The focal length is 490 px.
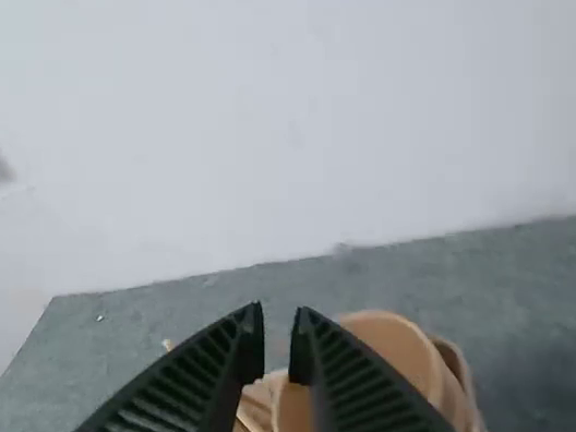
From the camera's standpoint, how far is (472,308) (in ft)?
1.312

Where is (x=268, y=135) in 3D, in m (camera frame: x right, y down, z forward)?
(-0.018, -0.076, 0.465)

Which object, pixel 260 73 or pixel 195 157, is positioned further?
pixel 195 157

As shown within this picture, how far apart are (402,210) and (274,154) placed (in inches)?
5.65

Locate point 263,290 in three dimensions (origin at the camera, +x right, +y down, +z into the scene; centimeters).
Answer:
(-2.6, 8.0, 52.6)

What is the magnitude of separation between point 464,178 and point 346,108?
5.27 inches

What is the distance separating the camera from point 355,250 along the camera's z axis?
0.509 meters

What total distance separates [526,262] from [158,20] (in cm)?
36.1

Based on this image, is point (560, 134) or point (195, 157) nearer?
point (560, 134)

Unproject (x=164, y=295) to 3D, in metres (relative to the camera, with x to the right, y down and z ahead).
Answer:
(-0.150, 0.096, 0.599)

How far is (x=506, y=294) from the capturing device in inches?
15.55

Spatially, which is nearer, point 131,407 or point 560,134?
point 131,407

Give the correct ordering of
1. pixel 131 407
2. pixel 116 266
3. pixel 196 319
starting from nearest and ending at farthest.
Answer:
pixel 131 407 → pixel 196 319 → pixel 116 266

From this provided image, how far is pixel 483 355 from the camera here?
369mm

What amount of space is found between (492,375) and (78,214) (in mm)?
475

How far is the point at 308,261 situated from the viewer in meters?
0.526

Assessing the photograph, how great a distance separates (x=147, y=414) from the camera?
0.086m

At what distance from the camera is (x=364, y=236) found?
1.732 feet

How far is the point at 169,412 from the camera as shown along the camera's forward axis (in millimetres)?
86

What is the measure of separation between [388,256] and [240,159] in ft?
0.576

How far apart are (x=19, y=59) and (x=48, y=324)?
1.218 ft

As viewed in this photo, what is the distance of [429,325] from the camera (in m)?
0.407

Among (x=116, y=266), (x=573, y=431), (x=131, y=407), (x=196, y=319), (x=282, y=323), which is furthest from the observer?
(x=116, y=266)
